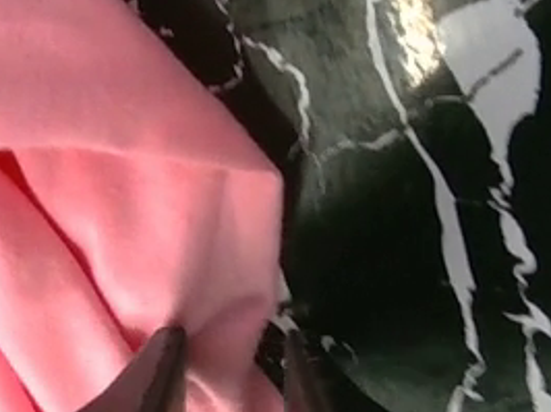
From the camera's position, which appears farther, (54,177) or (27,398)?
(27,398)

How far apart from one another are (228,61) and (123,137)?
2.1cm

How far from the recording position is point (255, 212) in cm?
13.8

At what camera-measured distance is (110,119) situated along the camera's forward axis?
0.128 meters

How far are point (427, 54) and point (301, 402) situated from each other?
5.2 centimetres

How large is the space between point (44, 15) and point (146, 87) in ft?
0.064

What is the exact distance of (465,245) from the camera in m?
0.127

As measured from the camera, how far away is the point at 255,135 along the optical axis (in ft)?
0.448

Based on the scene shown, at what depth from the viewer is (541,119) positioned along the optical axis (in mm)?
113

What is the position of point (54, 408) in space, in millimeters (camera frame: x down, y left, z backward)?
(39, 42, -152)

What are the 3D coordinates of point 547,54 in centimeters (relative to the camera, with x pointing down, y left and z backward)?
(-2.0, -3.6, -10.9)

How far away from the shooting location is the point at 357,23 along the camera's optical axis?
12.0cm

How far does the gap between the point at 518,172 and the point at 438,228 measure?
0.016 metres

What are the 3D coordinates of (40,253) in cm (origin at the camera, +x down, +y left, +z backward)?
(0.9, 4.3, -14.7)

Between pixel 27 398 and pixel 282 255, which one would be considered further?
pixel 27 398

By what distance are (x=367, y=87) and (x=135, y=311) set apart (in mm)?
57

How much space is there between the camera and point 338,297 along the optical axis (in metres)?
0.142

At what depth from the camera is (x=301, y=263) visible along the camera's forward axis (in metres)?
0.143

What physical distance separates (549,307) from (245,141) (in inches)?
2.12

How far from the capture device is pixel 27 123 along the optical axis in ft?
0.421
